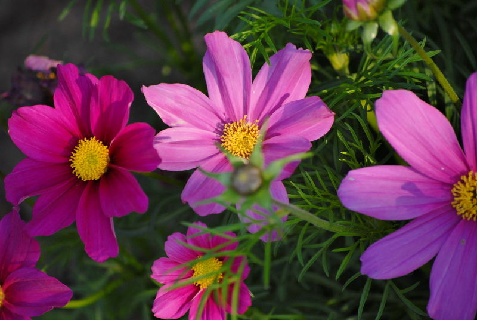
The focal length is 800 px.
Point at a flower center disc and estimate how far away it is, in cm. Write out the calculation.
Position in the image: (89, 159)
Endpoints: (84, 180), (95, 137)
Size in pixels = √((95 − 84)² + (180 − 137)²) = 44 px
Actual size ≈ 1.7 cm
Distance from the camera = focal length × actual size / size in pixels = 800 × 1.7 / 44 = 30.9 cm
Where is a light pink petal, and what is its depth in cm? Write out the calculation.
Position in the image: (393, 193)
Endpoints: (338, 189), (452, 197)
Size in pixels = √((452 − 338)² + (197 − 189)²) = 114 px
Actual size ≈ 3.8 cm
Distance from the camera = focal length × actual size / size in pixels = 800 × 3.8 / 114 = 26.7 cm
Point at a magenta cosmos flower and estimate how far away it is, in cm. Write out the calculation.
Position in the image: (237, 117)
Endpoints: (160, 156), (310, 77)
Size in pixels = √((310 − 160)² + (156 − 77)²) = 170 px
Actual size ≈ 6.3 cm
Distance from the camera = focal length × actual size / size in pixels = 800 × 6.3 / 170 = 29.6 cm
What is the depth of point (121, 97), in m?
0.298
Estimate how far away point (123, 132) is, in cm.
29.7
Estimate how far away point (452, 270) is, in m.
0.270
